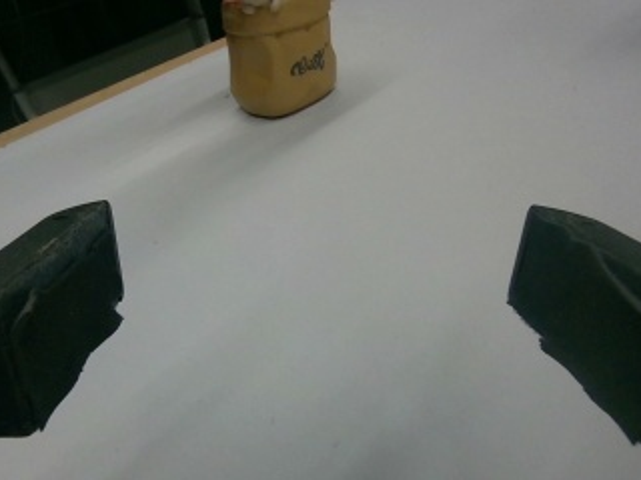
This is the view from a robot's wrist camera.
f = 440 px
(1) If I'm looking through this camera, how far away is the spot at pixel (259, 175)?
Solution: 27.1 centimeters
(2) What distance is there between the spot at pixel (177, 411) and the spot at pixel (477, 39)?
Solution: 39.5 centimeters
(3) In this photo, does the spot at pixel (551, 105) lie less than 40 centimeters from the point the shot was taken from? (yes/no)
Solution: yes
